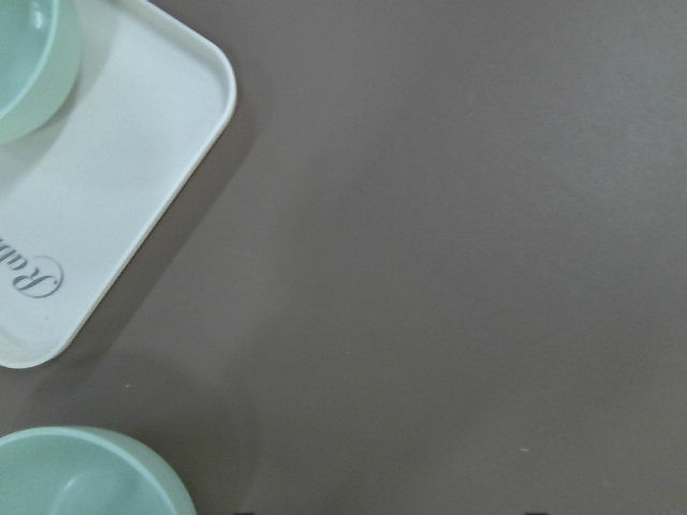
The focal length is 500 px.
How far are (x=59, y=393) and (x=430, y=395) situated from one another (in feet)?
0.692

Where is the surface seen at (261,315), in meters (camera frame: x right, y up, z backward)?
(-0.047, -0.034, -0.278)

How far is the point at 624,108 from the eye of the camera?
10.71 inches

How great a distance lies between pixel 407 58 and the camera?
28.6 centimetres

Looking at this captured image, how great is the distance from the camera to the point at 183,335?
281 mm

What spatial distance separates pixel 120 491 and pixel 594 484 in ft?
0.829

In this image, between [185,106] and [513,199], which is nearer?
[513,199]

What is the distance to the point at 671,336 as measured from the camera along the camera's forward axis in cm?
25.8

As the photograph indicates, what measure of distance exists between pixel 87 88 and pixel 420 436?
281mm

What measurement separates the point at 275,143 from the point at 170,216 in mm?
75

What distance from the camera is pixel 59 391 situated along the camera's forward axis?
285 mm

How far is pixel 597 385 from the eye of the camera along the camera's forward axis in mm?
259

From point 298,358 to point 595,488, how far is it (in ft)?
0.549

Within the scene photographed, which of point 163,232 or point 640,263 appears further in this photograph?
point 163,232

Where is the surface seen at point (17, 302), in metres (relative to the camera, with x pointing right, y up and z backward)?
(-0.193, -0.027, -0.292)

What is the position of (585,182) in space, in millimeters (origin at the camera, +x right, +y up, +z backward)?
(131, 40, -270)

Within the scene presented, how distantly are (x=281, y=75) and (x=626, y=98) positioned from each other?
19.4cm

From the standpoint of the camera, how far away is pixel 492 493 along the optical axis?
10.16 inches

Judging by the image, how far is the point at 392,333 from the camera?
0.271 m

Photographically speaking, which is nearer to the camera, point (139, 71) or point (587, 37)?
point (587, 37)

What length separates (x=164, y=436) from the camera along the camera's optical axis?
27.6cm
